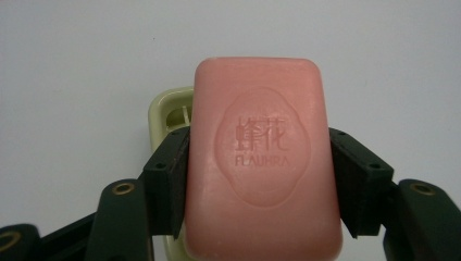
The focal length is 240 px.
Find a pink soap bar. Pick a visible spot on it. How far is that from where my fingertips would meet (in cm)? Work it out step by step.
Where the fingertips would meet: pixel (250, 146), depth ~ 11.4 cm
Pink soap bar: pixel (263, 212), depth ~ 7.3 cm
Forward = object depth - fingertip depth = 7.3 - 11.4 = -4.1 cm
Right of the fingertips ~ 0.1 cm
Down from the fingertips ~ 1.8 cm
Distance = sqrt(forward**2 + right**2 + down**2) = sqrt((-4.1)**2 + 0.1**2 + 1.8**2) = 4.5 cm
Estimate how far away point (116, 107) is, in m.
0.197
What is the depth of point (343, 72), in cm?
23.3
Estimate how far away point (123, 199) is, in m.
0.061
